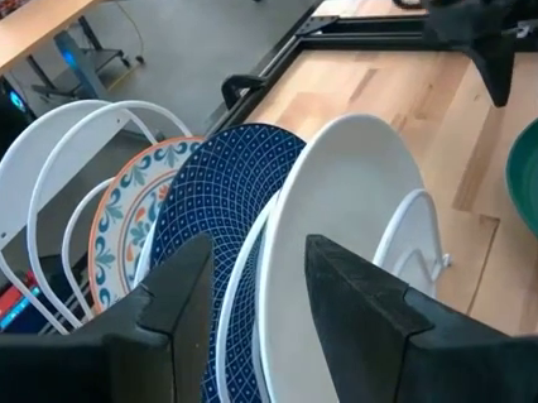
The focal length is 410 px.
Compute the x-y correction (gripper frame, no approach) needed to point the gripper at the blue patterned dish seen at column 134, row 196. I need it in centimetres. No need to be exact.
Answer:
The sideways and vertical offset from the gripper's axis to the blue patterned dish seen at column 134, row 196 is 8 centimetres left and 7 centimetres down.
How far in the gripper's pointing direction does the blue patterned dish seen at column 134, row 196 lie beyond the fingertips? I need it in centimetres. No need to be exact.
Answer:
The blue patterned dish seen at column 134, row 196 lies ahead of the gripper tips, along the gripper axis, by 21 centimetres.
